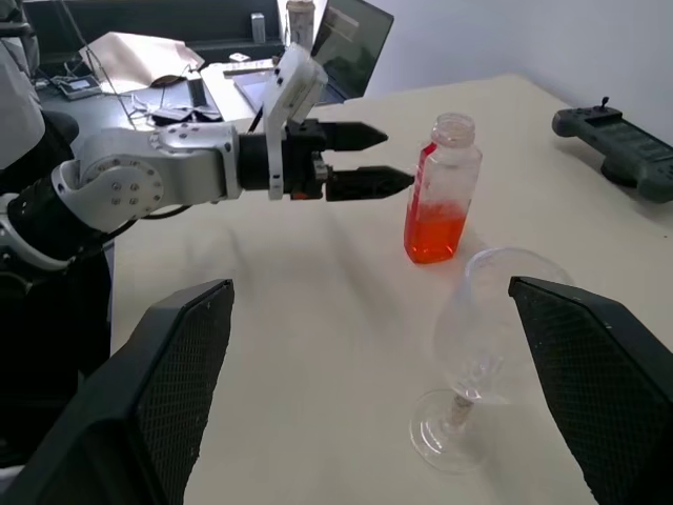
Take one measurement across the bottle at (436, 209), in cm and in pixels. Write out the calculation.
Physical size: about 15.4 cm
Endpoints: (423, 262), (462, 115)
Apparent size = sqrt((462 - 423)^2 + (262 - 115)^2) = 152 px
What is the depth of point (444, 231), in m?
0.42
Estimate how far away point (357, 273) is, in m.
0.44
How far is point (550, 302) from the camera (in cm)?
8.7
